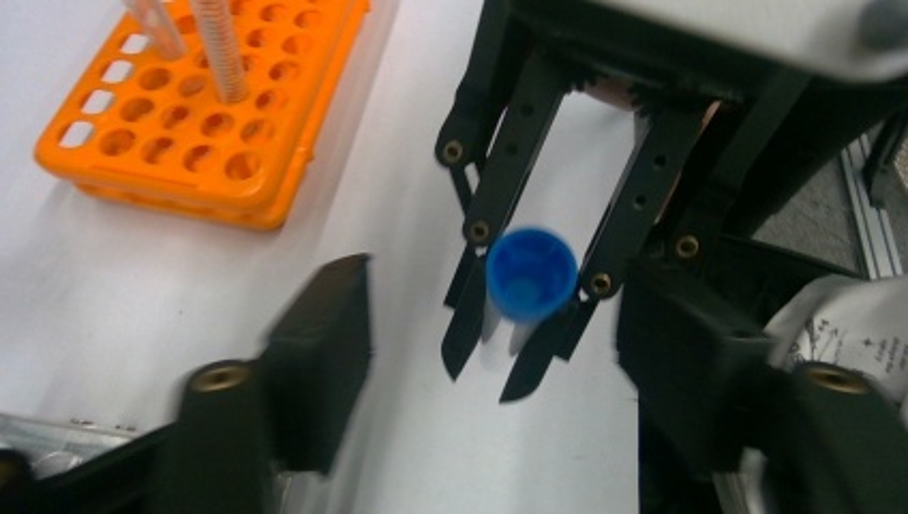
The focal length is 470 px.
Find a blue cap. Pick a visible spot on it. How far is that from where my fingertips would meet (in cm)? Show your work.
Where the fingertips would meet: pixel (496, 283), depth ≈ 11.2 cm
Blue cap: pixel (532, 264), depth ≈ 10.3 cm
Ahead = object depth − fingertip depth = 10.3 − 11.2 = -0.9 cm
Right of the fingertips ≈ 0.7 cm
Down from the fingertips ≈ -0.5 cm
Straight-line distance = √(ahead² + right² + down²) = √((-0.9)² + 0.7² + (-0.5)²) = 1.2 cm
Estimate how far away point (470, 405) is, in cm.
24.5
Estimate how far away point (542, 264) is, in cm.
10.2
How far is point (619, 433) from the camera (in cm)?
24.4
